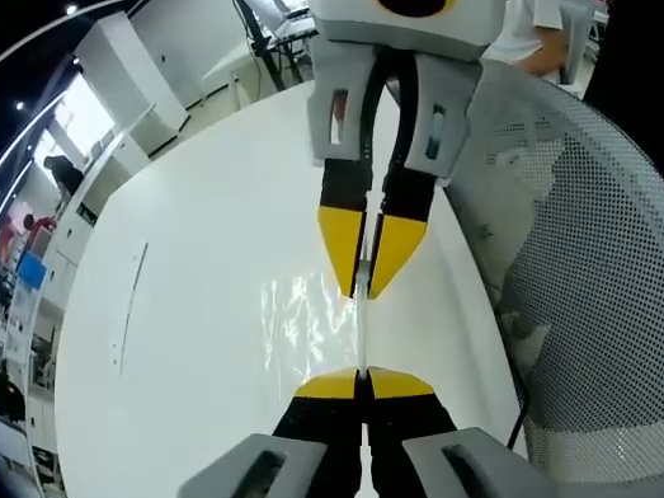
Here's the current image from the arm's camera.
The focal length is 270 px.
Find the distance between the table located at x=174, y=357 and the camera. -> about 12.2 inches
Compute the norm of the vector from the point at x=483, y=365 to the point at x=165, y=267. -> about 19.5 inches
